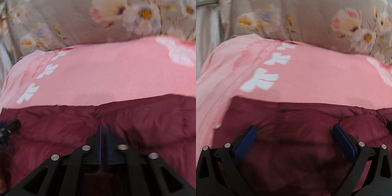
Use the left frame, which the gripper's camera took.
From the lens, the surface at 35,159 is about 103 millimeters away.
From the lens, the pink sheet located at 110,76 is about 270 millimeters away.
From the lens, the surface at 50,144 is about 121 millimeters away.
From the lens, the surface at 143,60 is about 281 millimeters away.
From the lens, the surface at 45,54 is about 545 millimeters away.
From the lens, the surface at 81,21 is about 385 millimeters away.
